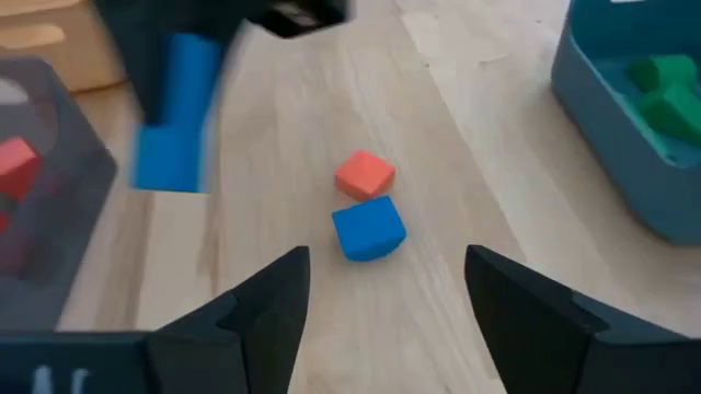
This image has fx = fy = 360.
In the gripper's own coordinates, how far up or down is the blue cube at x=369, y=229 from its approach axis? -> down by 3.4 cm
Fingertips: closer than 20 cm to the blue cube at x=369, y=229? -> yes
